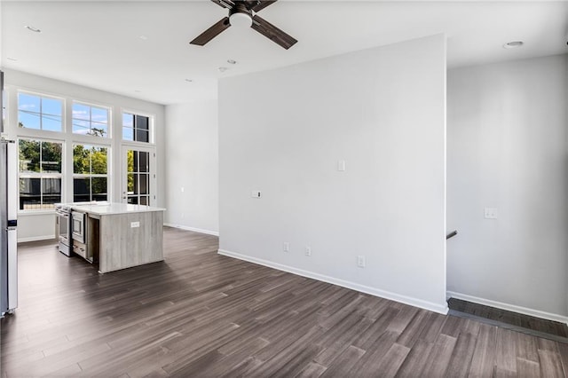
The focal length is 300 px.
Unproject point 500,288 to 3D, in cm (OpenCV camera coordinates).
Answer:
(281, 130, 386)

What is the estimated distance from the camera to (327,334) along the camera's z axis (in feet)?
8.59

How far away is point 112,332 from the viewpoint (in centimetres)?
257

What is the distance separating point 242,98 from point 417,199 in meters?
3.09

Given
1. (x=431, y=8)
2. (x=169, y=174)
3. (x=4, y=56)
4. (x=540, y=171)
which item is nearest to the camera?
(x=431, y=8)

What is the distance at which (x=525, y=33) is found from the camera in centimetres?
305

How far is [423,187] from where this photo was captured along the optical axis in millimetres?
3244

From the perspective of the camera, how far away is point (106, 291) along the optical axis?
3471 millimetres

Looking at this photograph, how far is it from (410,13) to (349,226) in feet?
7.78

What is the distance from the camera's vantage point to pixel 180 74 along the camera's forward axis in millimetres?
5102

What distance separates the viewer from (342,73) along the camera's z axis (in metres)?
3.78

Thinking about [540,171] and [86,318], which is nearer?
[86,318]

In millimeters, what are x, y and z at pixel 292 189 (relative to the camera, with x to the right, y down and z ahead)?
(122, 6, 4289)

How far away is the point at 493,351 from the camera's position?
7.92 ft

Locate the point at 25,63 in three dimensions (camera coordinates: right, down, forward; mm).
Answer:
(-4229, -2053, 4855)

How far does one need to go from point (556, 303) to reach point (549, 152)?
5.96 ft

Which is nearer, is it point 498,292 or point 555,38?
point 555,38

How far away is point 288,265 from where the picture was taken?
4332 millimetres

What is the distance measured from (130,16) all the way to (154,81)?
2.55m

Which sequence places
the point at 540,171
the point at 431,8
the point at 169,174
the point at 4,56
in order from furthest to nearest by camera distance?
the point at 169,174 → the point at 4,56 → the point at 540,171 → the point at 431,8

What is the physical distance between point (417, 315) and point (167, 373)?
7.81ft

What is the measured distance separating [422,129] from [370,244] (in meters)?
1.44

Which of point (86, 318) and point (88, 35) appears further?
point (88, 35)
